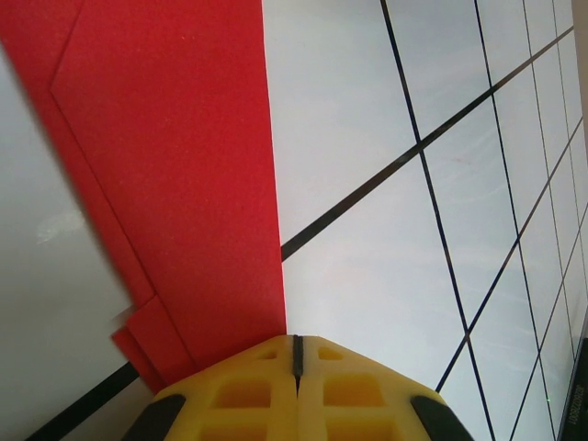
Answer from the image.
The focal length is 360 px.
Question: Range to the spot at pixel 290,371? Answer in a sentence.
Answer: That's 0.072 meters.

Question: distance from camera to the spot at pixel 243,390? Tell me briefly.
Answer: Maybe 0.071 meters.

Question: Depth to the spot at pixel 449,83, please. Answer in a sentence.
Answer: That's 0.173 meters.

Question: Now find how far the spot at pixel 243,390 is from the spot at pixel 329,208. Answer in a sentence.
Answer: The distance is about 0.060 meters.

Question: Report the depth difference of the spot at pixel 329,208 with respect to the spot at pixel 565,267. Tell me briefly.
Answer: Close to -0.232 meters.

